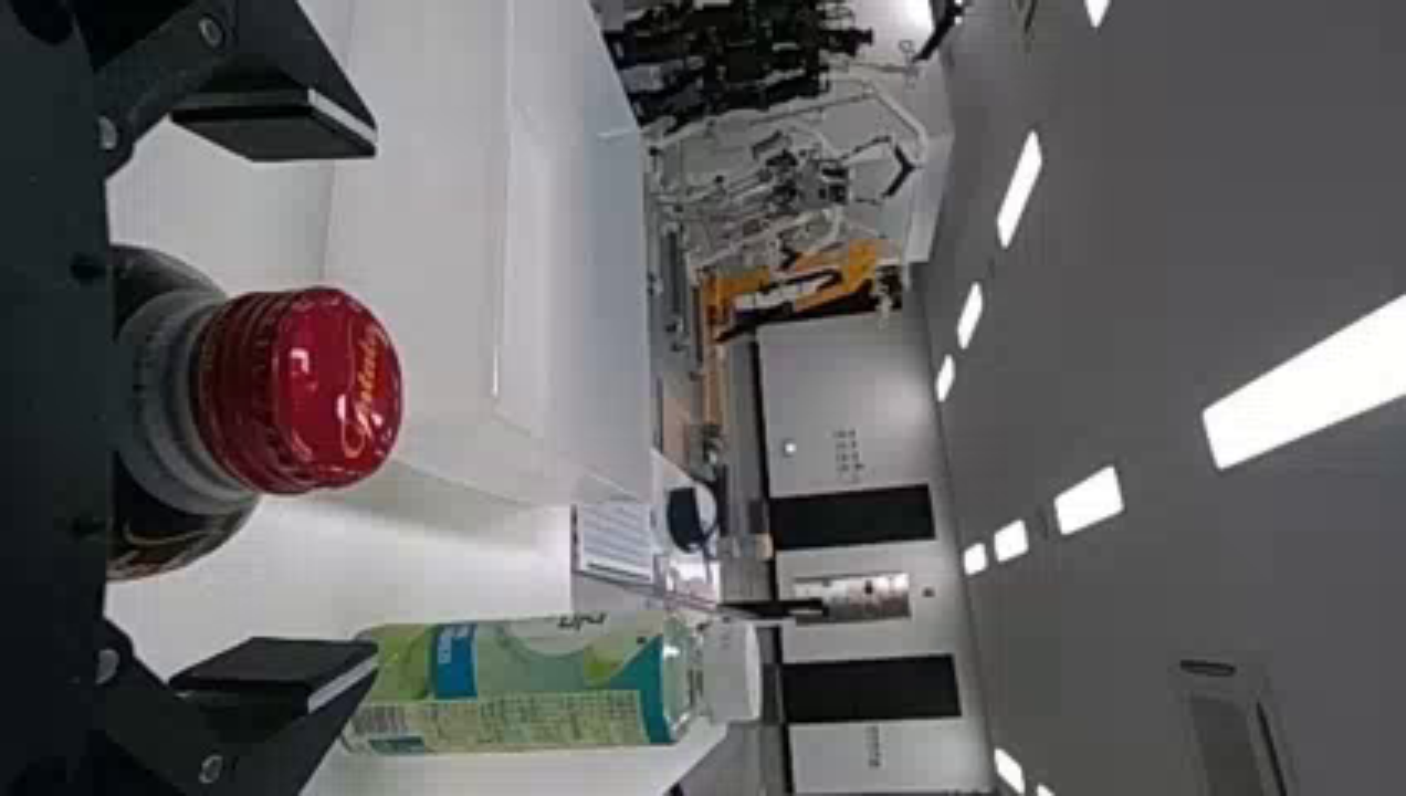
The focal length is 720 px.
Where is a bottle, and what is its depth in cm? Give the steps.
Pixel: (588, 681)
Endpoints: (548, 619), (554, 748)
Apparent size = √((554 − 548)² + (748 − 619)²) = 129 px
True size ≈ 5.1 cm
Distance = focal length × true size / apparent size = 720 × 5.1 / 129 = 28.5 cm
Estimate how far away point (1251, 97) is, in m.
2.789
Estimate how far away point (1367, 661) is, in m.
2.457
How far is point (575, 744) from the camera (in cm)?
29.6
